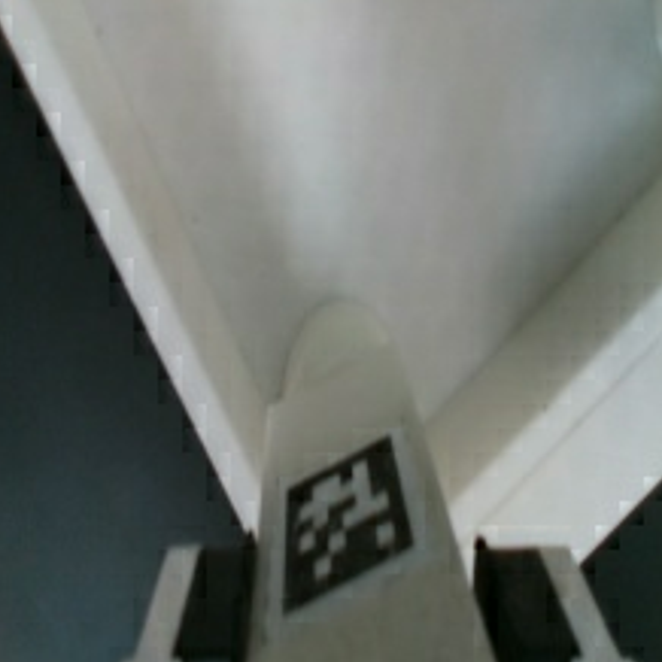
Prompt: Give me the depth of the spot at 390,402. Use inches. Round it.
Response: 3 in

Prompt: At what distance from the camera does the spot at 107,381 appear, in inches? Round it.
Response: 5 in

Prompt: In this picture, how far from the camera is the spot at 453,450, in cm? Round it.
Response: 13 cm

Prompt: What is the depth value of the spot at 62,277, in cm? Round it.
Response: 13 cm

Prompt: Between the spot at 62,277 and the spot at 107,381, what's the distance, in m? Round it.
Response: 0.02 m

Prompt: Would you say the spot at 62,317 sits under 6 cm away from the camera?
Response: No

